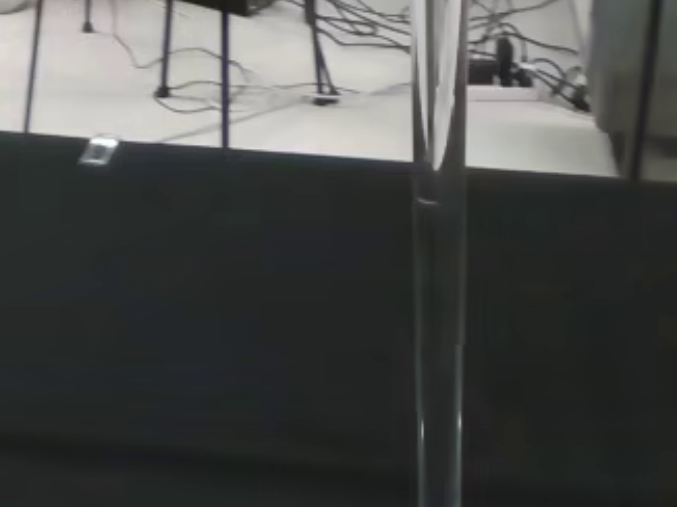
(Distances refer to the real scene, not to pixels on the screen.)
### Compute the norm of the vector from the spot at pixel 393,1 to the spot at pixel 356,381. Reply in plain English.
Between the spot at pixel 393,1 and the spot at pixel 356,381, the distance is 2676 mm.

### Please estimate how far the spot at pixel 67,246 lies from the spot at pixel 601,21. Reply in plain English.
The 3D distance between the spot at pixel 67,246 and the spot at pixel 601,21 comes to 1749 mm.

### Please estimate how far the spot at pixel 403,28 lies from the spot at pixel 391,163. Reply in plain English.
The real-world distance between the spot at pixel 403,28 and the spot at pixel 391,163 is approximately 2246 mm.

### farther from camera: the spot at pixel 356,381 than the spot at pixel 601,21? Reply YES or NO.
NO

